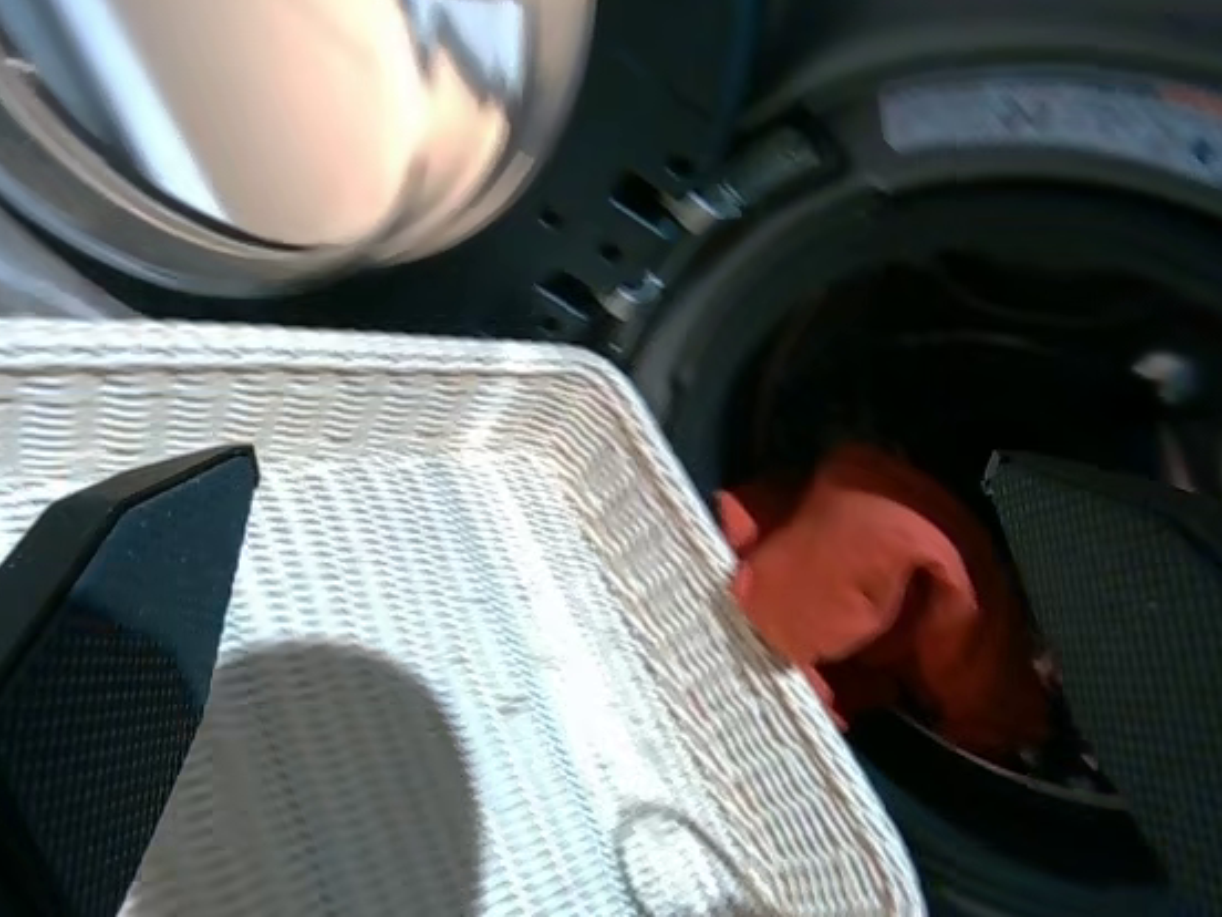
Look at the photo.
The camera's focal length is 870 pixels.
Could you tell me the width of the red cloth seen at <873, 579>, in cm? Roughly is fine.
10
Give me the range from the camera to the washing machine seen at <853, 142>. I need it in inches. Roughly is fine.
14
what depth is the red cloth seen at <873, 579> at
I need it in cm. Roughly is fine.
38
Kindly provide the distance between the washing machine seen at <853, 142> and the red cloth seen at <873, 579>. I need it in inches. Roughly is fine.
7
